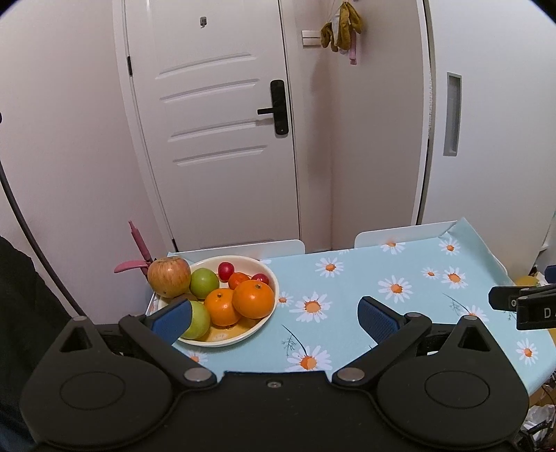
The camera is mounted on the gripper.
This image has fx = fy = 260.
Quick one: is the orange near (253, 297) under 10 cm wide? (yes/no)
yes
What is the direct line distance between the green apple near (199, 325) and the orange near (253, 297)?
Close to 8.3 cm.
